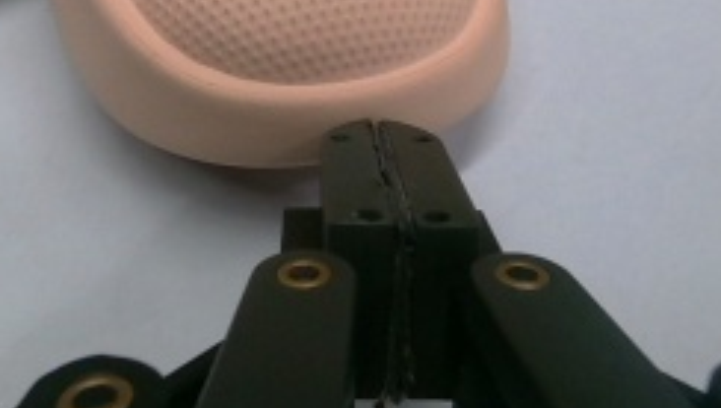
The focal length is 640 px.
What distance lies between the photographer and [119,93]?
0.321 ft

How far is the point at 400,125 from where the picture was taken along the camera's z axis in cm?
10.2

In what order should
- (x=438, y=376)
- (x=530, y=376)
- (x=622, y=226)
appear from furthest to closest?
(x=622, y=226)
(x=438, y=376)
(x=530, y=376)

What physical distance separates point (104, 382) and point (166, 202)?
0.062m

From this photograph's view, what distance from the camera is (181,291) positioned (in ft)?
0.368

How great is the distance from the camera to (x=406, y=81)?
103mm

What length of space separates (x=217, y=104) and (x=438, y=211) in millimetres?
43

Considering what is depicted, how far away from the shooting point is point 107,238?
0.376ft

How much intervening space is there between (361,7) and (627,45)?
8.0cm

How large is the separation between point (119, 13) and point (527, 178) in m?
0.083

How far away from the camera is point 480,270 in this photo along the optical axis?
0.076 metres

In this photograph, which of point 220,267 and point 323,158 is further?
point 220,267

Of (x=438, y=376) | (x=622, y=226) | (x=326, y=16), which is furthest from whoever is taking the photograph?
(x=622, y=226)

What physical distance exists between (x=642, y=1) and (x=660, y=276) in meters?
0.074

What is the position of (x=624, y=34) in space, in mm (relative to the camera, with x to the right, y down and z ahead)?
(63, -41, 154)

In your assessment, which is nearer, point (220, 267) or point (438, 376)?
point (438, 376)

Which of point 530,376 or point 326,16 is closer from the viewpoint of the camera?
point 530,376

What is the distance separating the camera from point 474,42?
11.0cm

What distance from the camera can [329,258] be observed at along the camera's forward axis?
76 mm

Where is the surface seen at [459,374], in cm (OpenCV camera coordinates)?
(1.2, 2.1, 8.1)

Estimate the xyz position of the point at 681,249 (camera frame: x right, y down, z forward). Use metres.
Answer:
(0.063, 0.009, 0.129)

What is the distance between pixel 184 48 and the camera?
0.107 meters

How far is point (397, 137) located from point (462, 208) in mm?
21
